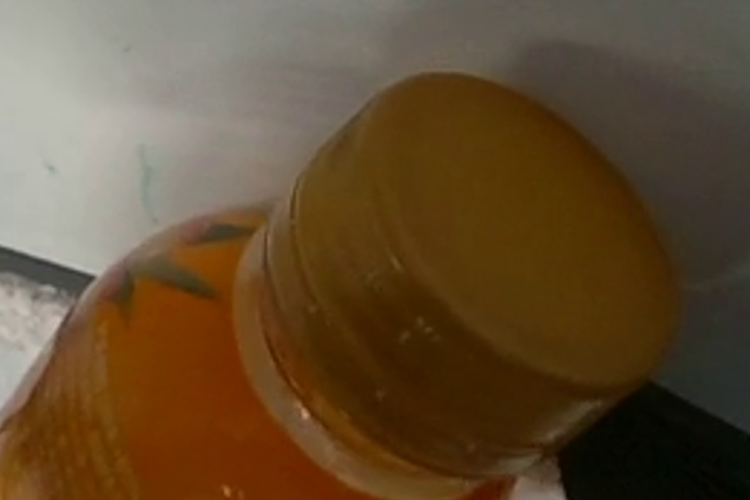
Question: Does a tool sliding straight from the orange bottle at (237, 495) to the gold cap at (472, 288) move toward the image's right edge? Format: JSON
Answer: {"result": "yes"}

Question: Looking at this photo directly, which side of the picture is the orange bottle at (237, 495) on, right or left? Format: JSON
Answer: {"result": "left"}

